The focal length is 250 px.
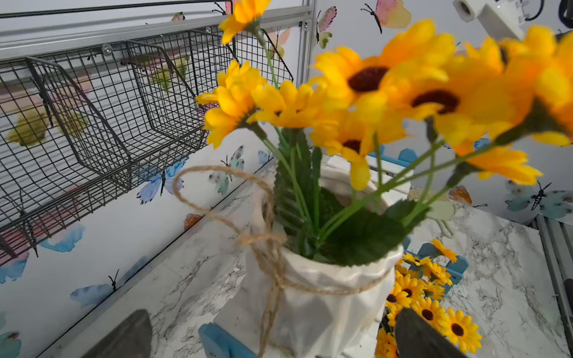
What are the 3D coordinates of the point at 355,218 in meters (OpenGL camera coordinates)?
(0.032, -0.017, -0.120)

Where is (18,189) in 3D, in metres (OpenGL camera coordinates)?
(-0.333, -0.013, -0.284)

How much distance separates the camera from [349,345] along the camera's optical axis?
15.7cm

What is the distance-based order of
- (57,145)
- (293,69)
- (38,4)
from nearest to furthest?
(38,4) < (57,145) < (293,69)

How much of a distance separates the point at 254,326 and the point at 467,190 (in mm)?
821

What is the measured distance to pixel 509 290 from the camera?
52.1 centimetres

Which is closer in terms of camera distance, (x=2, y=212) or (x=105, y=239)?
(x=2, y=212)

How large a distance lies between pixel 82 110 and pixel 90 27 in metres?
0.101

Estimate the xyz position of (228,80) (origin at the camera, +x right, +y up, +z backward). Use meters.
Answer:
(-0.024, 0.037, -0.099)

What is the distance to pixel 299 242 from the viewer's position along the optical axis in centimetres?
12.9

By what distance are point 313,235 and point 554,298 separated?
25.97 inches

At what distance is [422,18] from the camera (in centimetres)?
64.7

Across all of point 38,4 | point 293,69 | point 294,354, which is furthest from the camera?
point 293,69

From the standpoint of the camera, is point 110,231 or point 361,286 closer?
point 361,286

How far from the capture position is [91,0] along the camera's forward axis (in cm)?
29.8

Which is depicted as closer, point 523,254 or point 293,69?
point 523,254

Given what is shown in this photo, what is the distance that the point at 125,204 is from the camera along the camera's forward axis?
0.434 m

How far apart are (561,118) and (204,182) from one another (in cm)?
60.3

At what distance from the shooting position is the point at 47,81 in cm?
27.3

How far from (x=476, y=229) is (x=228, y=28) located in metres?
0.742

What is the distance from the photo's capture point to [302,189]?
0.123 meters

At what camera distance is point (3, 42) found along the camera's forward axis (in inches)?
9.42

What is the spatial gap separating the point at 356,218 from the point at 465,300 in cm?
52.0
